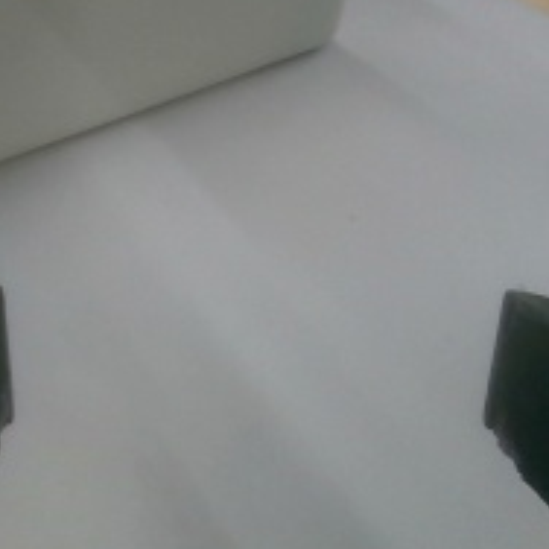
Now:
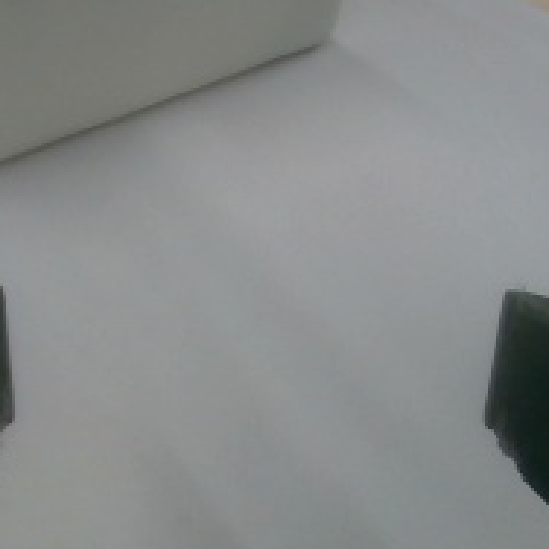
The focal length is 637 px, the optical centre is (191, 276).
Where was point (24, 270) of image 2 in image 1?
[24, 269]
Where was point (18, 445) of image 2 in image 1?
[18, 445]
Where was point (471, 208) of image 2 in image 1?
[472, 212]
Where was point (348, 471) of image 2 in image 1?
[348, 474]
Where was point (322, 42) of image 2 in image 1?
[324, 45]
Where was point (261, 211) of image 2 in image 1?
[262, 213]
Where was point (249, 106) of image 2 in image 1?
[251, 108]
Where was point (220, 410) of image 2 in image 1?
[220, 411]
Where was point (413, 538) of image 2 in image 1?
[412, 541]
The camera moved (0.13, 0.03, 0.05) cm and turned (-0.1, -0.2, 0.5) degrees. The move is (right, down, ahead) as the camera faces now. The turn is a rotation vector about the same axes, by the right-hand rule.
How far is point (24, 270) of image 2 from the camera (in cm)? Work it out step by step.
In image 1: (24, 269)
Lens distortion: small
Corrected for the turn = (24, 269) rotated by (0.1, 0.2, -0.5) degrees = (26, 269)
Parallax in x = 26 - 24 = 2 px, too small to triangulate
Estimated depth ≈ 24.6 cm
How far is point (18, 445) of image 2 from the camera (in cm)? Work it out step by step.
In image 1: (18, 445)
Lens distortion: small
Corrected for the turn = (18, 445) rotated by (0.1, 0.2, -0.5) degrees = (22, 445)
Parallax in x = 22 - 18 = 4 px, too small to triangulate
Estimated depth ≈ 20.1 cm
